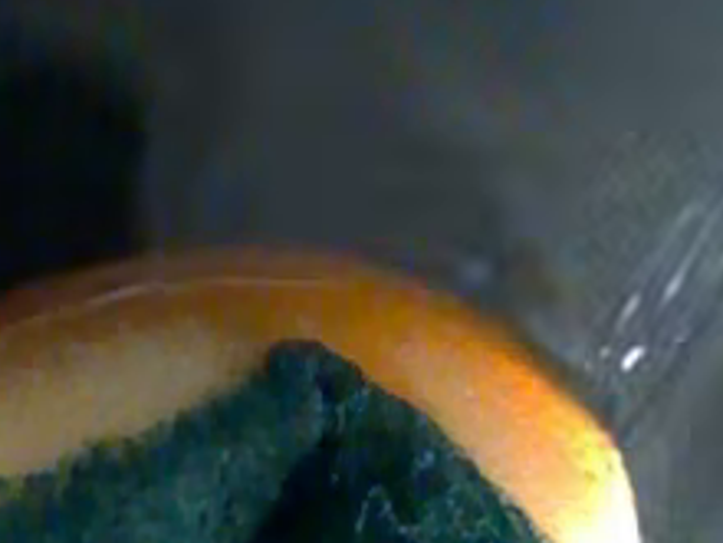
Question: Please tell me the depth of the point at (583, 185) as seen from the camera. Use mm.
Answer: roughly 93 mm

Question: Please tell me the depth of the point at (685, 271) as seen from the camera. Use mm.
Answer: roughly 100 mm

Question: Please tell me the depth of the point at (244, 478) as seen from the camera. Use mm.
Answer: roughly 78 mm

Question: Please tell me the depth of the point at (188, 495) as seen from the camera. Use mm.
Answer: roughly 76 mm

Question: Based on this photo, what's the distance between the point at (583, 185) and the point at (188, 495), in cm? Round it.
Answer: roughly 4 cm

